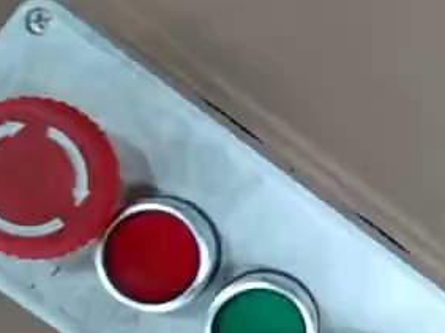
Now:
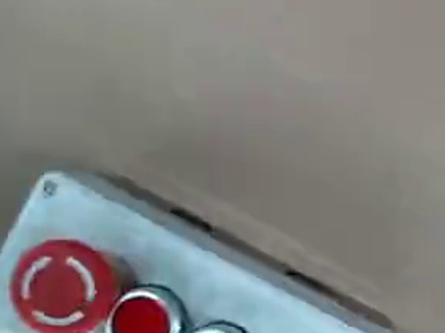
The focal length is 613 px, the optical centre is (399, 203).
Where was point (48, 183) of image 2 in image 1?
[35, 14]
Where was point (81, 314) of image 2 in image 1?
[60, 225]
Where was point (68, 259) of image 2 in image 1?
[52, 132]
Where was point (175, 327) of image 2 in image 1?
[206, 268]
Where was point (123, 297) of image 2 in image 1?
[131, 208]
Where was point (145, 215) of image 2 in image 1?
[178, 91]
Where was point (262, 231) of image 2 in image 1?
[325, 152]
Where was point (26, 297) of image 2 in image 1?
out of view
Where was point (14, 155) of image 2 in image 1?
out of view
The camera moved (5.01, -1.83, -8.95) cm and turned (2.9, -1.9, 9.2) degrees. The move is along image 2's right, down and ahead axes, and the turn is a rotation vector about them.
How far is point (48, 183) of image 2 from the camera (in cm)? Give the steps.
Match in image 1: (35, 14)
Lens distortion: too large to triangulate
Estimated depth ~ 25.4 cm
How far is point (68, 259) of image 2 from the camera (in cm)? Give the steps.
Match in image 1: (52, 132)
Lens distortion: small
Corrected for the turn = (52, 132) rotated by (-2.9, 1.9, -9.2) degrees = (75, 218)
Shift in y = 218 - 259 = -41 px
Pixels from centre = 218 - 203 = 15 px
Depth = (focal length * move down - pixels from centre * move ahead) / shift = (613 * (-1.83) - 15 * (-8.95)) / (-41) = (-1121.79 - (-134.25)) / (-41) = -987.54 / (-41) = 24.1 cm
